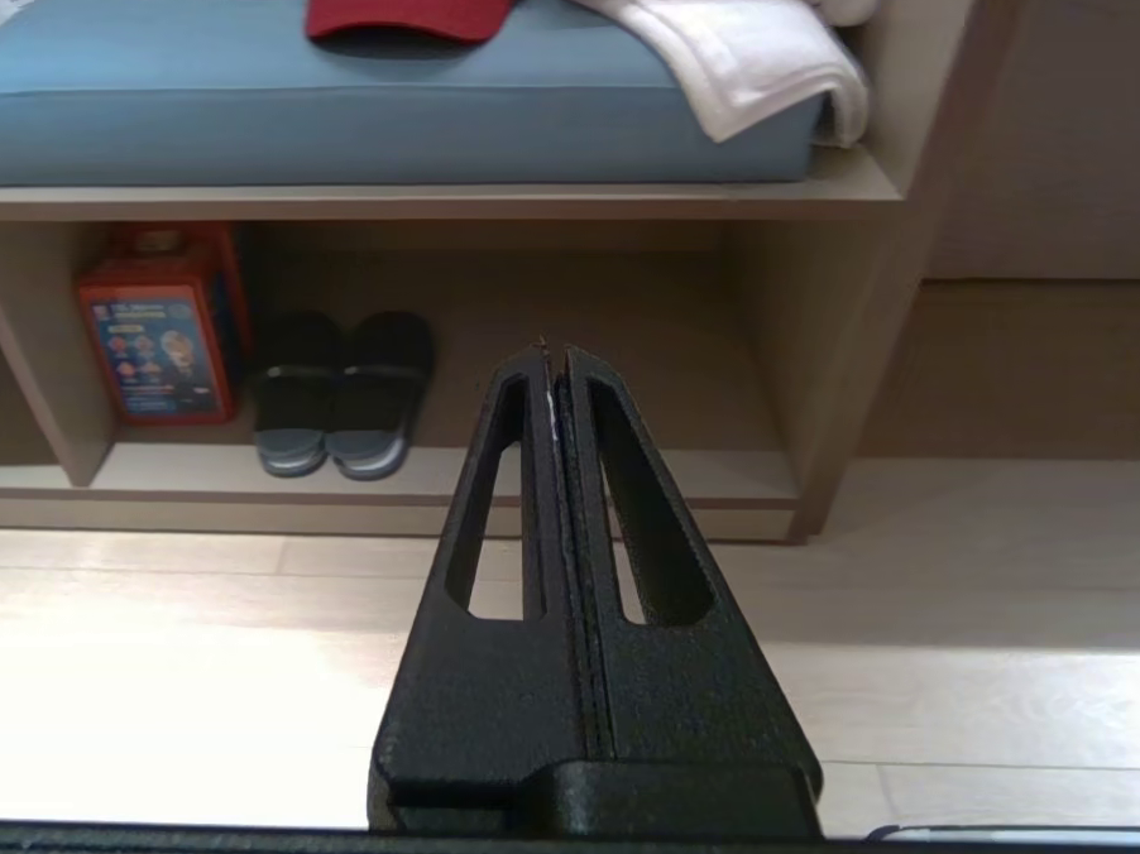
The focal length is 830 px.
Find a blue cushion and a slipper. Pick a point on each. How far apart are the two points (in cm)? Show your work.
Blue cushion: pixel (156, 89), depth ≈ 63.6 cm
Slipper: pixel (374, 402), depth ≈ 95.3 cm
Gap across the image ≈ 27.4 cm
Depth gap = 95.3 - 63.6 = 31.7 cm
Total distance = √(gap across the image² + depth gap²) = √(27.4² + 31.7²) = 41.9 cm
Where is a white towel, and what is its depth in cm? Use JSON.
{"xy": [751, 51], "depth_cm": 60.9}
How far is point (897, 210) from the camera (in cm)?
65.0
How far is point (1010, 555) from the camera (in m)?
0.903
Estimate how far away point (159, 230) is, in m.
0.928
